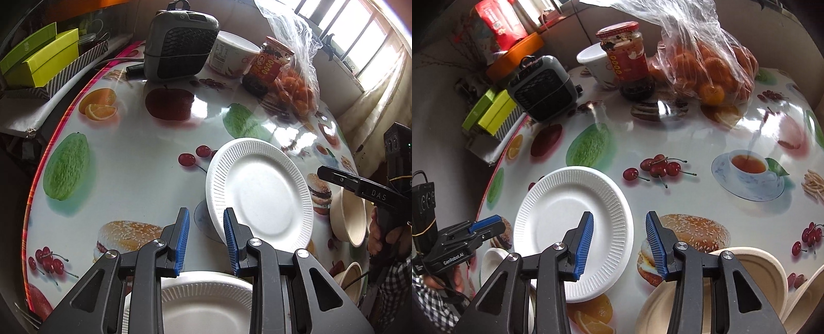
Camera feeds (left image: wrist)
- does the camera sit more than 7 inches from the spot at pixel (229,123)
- yes
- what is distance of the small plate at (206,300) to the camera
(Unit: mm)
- 119 millimetres
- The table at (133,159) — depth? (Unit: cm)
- 16.9 centimetres
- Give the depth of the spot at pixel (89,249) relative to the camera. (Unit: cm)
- 11.5 centimetres
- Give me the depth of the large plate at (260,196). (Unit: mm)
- 197 millimetres
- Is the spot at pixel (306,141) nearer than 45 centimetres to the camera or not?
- yes
